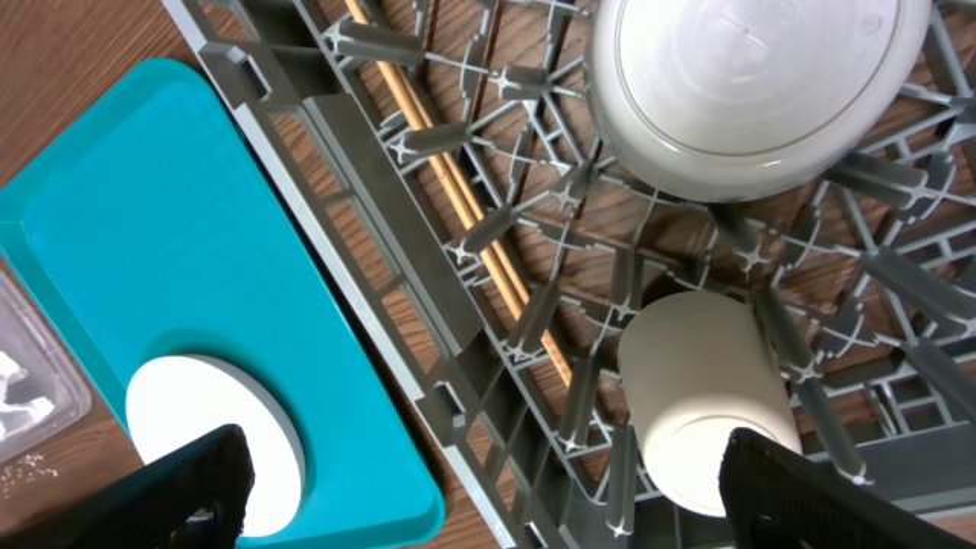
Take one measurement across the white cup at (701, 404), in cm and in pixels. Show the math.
True size ≈ 6.0 cm
Endpoints: (633, 424), (781, 381)
Size in the image = √((781 - 633)² + (424 - 381)²) = 154 px
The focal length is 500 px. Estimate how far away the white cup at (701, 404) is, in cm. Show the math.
Distance from the camera = focal length × true size / size in the image = 500 × 6.0 / 154 = 19.5 cm
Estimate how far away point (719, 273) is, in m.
0.272
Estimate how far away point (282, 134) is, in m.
0.334
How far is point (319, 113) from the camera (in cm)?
25.7
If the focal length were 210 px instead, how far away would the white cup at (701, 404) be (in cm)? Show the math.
Distance from the camera = focal length × true size / size in the image = 210 × 6.0 / 154 = 8.2 cm
